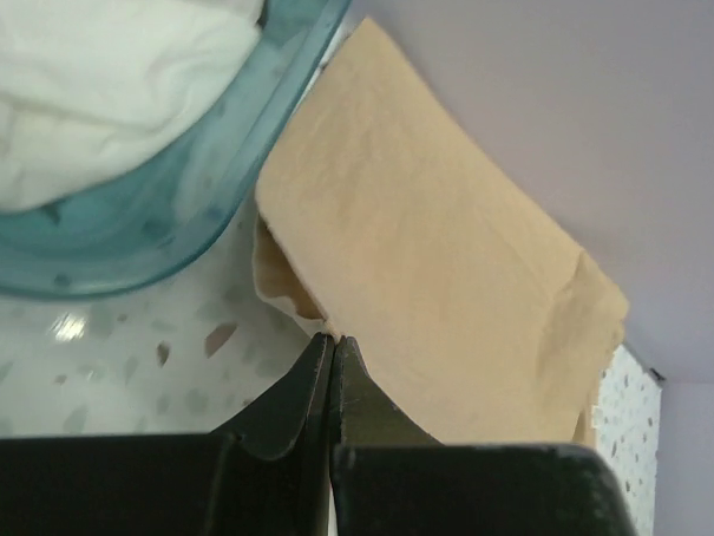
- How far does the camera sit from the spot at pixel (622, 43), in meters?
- Roughly 0.366 meters.
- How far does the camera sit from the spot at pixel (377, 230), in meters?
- Roughly 0.375 meters.
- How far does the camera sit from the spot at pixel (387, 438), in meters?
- Roughly 0.072 meters.
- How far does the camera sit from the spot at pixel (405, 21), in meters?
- Roughly 0.410 meters.
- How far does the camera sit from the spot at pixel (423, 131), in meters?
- Roughly 0.431 meters.
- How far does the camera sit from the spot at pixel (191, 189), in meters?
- Roughly 0.294 meters.
